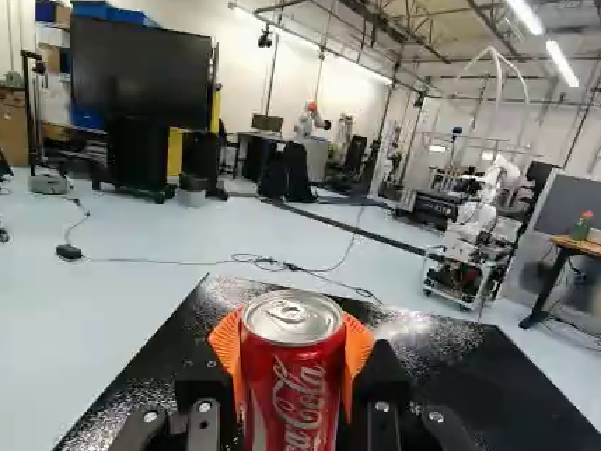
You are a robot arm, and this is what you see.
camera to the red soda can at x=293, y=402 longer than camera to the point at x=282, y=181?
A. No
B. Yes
A.
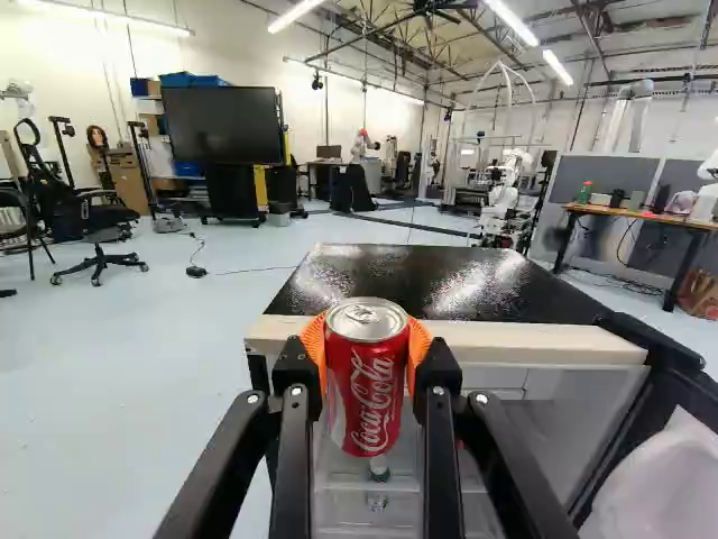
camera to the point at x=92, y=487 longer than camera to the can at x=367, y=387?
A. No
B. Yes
B.
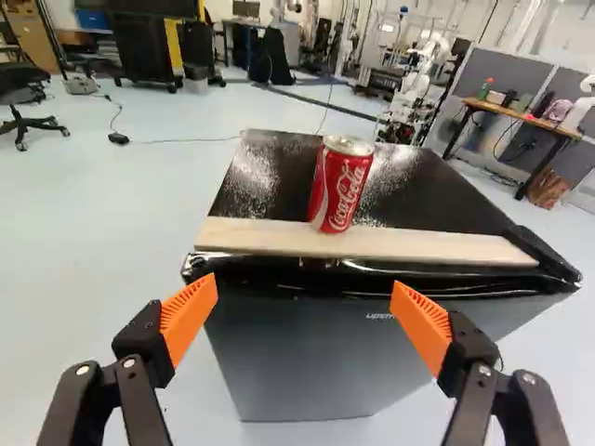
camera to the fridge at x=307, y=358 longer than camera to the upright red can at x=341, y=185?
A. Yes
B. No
A.
